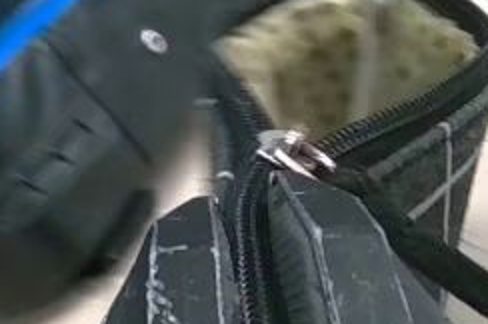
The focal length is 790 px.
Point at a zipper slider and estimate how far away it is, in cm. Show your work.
Location: (285, 149)
Edge pixels: (259, 140), (334, 162)
Apparent size = √((334 - 259)² + (162 - 140)²) = 78 px
True size ≈ 1.1 cm
Depth = focal length × true size / apparent size = 790 × 1.1 / 78 = 11.1 cm
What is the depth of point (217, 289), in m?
0.070
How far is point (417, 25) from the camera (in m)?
0.177
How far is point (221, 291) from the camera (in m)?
0.069
